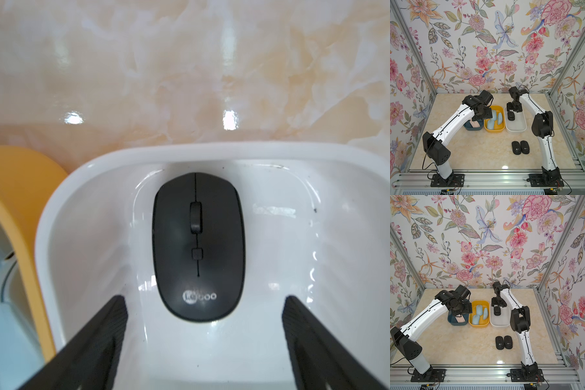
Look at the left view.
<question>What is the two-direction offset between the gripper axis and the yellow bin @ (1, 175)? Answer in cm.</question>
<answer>left: 9.0 cm, up: 4.9 cm</answer>
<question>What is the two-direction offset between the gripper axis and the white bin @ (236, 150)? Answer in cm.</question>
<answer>right: 1.0 cm, up: 6.6 cm</answer>
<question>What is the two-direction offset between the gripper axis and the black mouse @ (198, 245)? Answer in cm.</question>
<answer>left: 0.5 cm, up: 0.3 cm</answer>
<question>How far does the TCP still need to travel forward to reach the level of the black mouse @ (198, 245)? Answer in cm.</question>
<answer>3.7 cm</answer>
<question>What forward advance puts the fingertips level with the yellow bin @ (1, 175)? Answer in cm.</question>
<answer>2.5 cm</answer>
